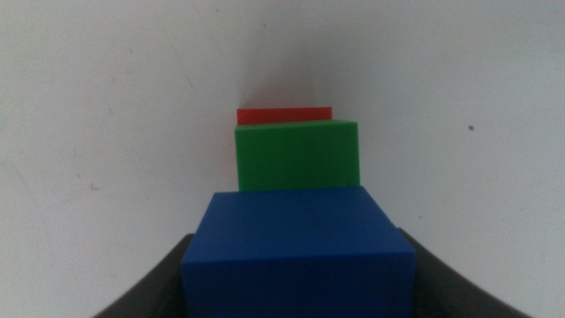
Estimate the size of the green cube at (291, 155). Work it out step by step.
Actual span ~ 5.1 cm
Endpoints: (237, 158), (358, 152)
Apparent span = sqrt((358 - 237)**2 + (158 - 152)**2) = 121 px
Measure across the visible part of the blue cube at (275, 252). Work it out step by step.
Actual span ~ 5.7 cm
Endpoints: (186, 252), (414, 252)
Apparent span = 414 - 186 = 228 px
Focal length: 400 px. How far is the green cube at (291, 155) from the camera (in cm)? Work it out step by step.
Distance from the camera = focal length * actual span / apparent span = 400 * 5.1 / 121 = 16.9 cm
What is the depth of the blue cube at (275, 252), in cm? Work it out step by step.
Distance from the camera = focal length * actual span / apparent span = 400 * 5.7 / 228 = 10.0 cm
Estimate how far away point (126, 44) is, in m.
0.24
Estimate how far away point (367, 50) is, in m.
0.25
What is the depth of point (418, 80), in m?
0.26
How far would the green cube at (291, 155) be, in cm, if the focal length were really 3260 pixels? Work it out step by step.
Distance from the camera = focal length * actual span / apparent span = 3260 * 5.1 / 121 = 137.4 cm
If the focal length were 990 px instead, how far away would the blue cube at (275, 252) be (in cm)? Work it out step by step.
Distance from the camera = focal length * actual span / apparent span = 990 * 5.7 / 228 = 24.8 cm
